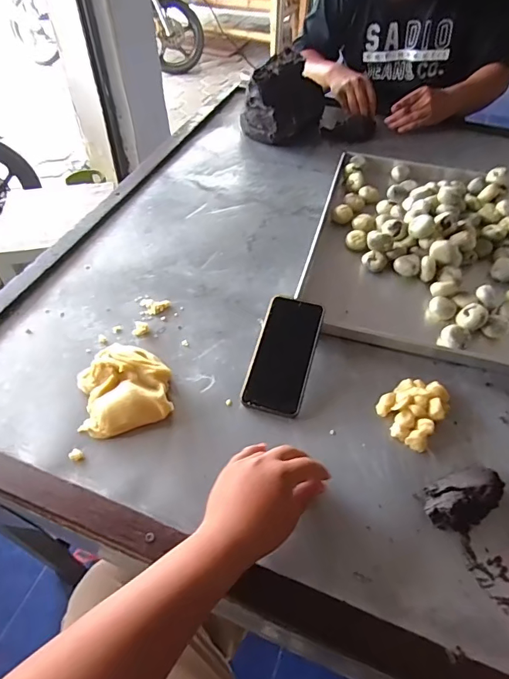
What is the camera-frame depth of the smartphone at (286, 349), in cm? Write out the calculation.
Opposite edges: (297, 299), (267, 412)
Physical size parallel to the image plane ≈ 15.8 cm
Size in the image = √((297 − 267)² + (412 − 299)²) = 117 px
Focal length ≈ 440 px
Distance from the camera = focal length × physical size / size in the image = 440 × 15.8 / 117 = 59.4 cm
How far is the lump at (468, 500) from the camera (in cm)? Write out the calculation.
Opposite edges: (423, 491), (504, 491)
Physical size parallel to the image plane ≈ 8.9 cm
Size in the image = 504 − 423 = 81 px
Distance from the camera = focal length × physical size / size in the image = 440 × 8.9 / 81 = 48.3 cm
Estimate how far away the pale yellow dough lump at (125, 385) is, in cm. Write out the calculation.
Opposite edges: (76, 382), (171, 382)
Physical size parallel to the image plane ≈ 12.2 cm
Size in the image = 171 − 76 = 95 px
Distance from the camera = focal length × physical size / size in the image = 440 × 12.2 / 95 = 56.5 cm
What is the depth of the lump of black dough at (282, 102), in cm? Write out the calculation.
Opposite edges: (287, 47), (287, 145)
Physical size parallel to the image plane ≈ 23.1 cm
Size in the image = 145 − 47 = 98 px
Distance from the camera = focal length × physical size / size in the image = 440 × 23.1 / 98 = 103.7 cm
